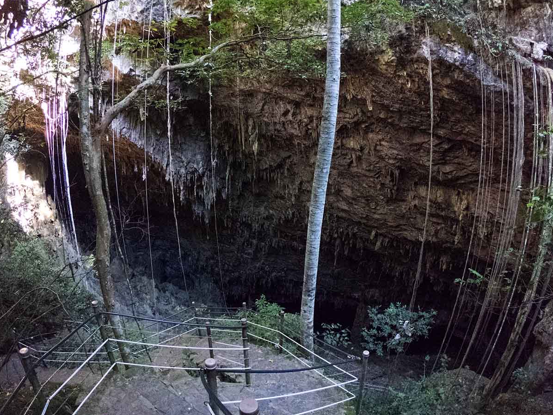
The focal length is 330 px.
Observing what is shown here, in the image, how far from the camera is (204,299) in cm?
1116

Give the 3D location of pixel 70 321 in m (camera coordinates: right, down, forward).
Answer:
(-4.07, 2.26, 6.39)

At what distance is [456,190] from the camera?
725 cm

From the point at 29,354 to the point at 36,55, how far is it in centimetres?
594

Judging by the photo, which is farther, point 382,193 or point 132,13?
point 382,193

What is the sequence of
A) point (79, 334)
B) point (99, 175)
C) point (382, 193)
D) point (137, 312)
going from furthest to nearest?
point (137, 312) > point (382, 193) > point (79, 334) > point (99, 175)

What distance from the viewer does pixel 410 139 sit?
6948 millimetres

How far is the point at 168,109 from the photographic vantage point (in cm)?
744

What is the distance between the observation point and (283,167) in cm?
856

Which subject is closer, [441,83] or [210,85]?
[441,83]

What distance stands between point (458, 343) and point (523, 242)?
5.61 meters

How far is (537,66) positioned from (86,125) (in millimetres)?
6829

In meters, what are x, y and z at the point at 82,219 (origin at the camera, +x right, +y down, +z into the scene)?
(-6.27, 0.39, 10.49)

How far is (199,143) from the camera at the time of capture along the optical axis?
8.64 metres

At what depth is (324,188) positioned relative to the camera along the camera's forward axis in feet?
15.9

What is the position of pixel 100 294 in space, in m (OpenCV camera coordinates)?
(-4.62, 2.29, 8.50)

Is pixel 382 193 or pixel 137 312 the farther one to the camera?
pixel 137 312

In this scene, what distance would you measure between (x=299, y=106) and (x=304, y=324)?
462cm

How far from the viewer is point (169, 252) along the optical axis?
36.8 feet

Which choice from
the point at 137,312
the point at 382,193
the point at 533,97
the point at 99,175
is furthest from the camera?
the point at 137,312

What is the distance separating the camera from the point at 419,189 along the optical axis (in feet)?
24.9

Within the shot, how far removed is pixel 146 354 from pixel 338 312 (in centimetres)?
780

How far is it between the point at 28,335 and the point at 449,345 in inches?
415
